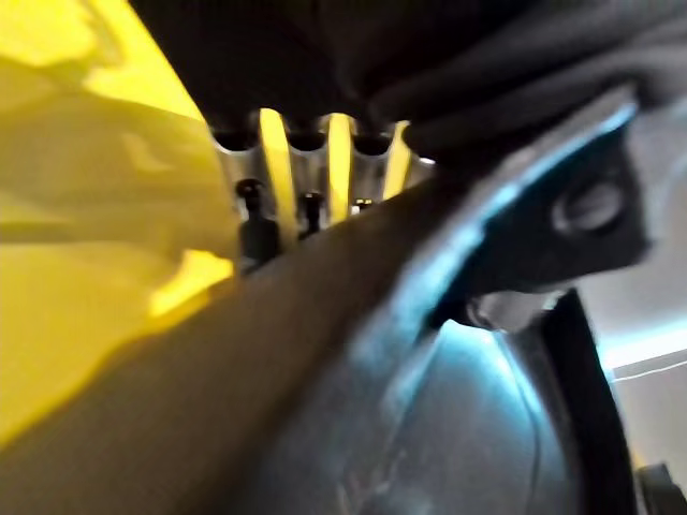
- Looking at this photo, what's the depth of the point at (298,472) in metres? Digits only.
= 0.041
- Verify: the point at (260,287) has smaller depth from the camera than the point at (142,221).
= yep
- Which sits in front relative to the camera, the point at (98,427) or the point at (588,483)?
= point at (98,427)
- Estimate depth: the point at (156,191). [metres] Digits only.
= 0.175
- Please estimate how far the point at (142,221) lies from the point at (260,287). [metres] Digits only.
= 0.142
- Say the depth of the point at (373,264). [metres] Digits only.
= 0.065
